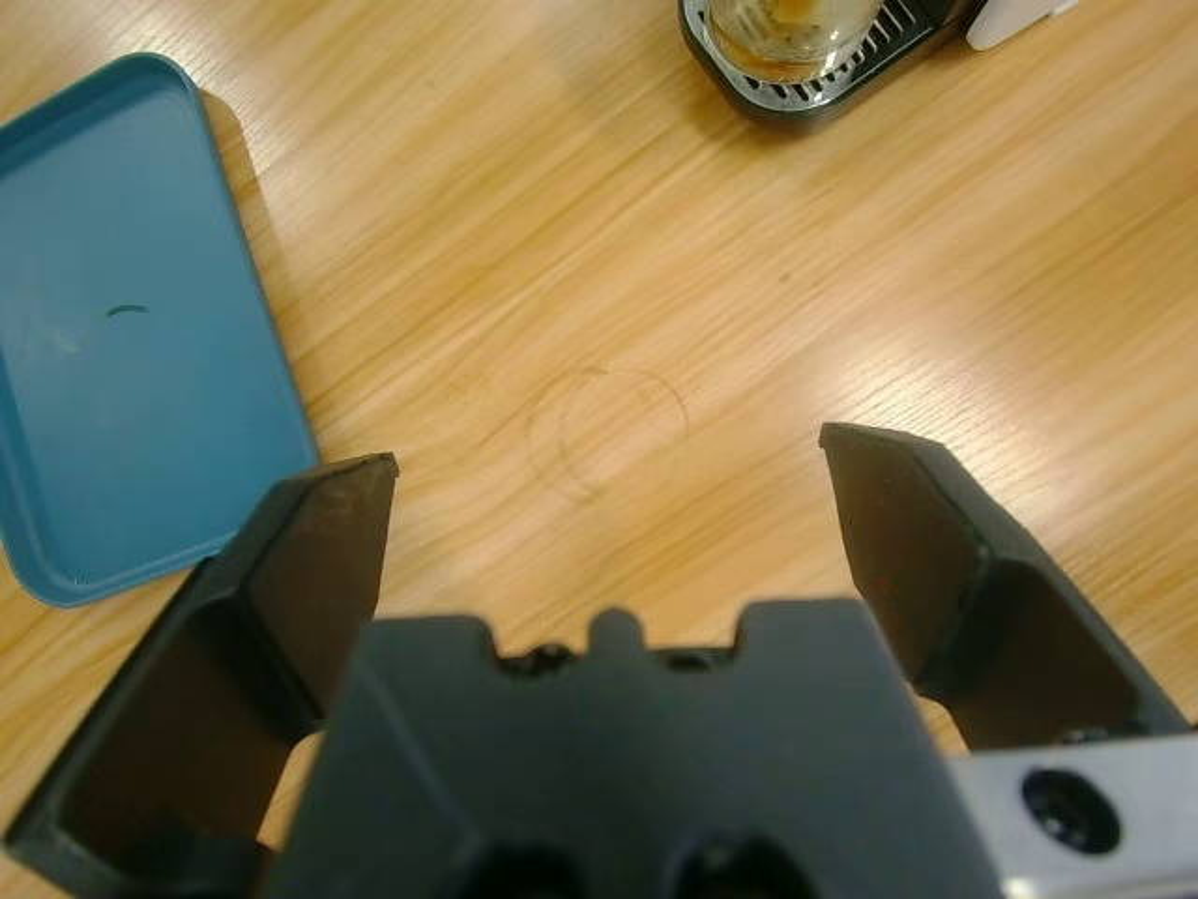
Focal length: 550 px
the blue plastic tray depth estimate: 0.260 metres
